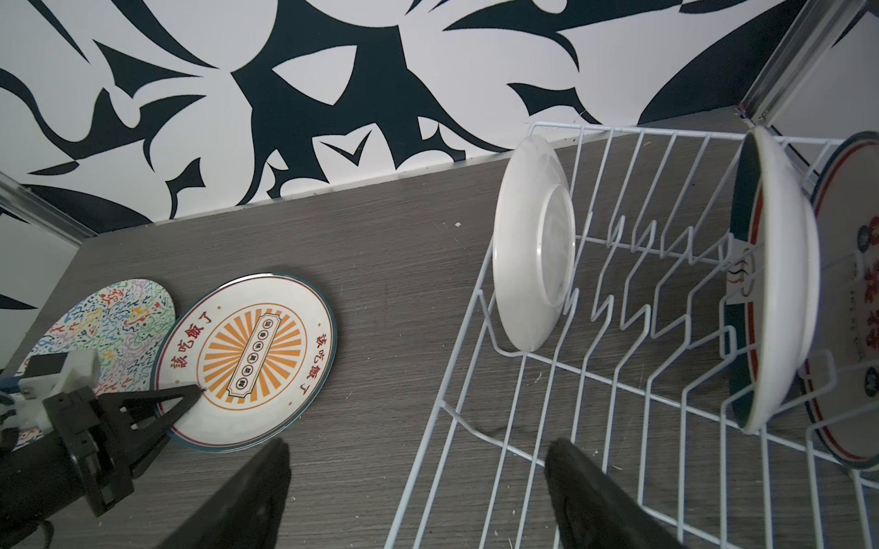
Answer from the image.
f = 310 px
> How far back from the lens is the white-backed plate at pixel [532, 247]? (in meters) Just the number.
0.231
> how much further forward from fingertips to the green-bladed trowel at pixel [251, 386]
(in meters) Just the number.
Not in view.
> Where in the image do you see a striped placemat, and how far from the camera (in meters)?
Not in this picture.
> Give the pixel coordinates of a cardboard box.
Can't see any cardboard box.
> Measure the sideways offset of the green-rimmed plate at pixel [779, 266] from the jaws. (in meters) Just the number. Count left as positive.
-0.179
